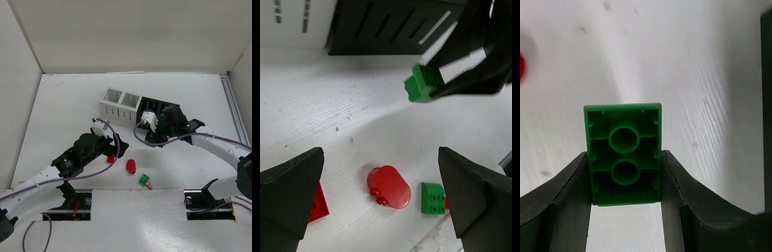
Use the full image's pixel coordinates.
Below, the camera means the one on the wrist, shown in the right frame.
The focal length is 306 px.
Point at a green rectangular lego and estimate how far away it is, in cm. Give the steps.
Position in the image: (623, 155)
Opposite edges: (588, 156), (661, 153)
Size in the image = √((661 - 588)² + (156 - 153)²) = 73 px
Actual size ≈ 3.3 cm
Depth = focal length · actual size / size in the image = 306 · 3.3 / 73 = 13.8 cm
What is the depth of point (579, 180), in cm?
11.2
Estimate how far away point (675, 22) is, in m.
0.238
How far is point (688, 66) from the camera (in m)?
0.240
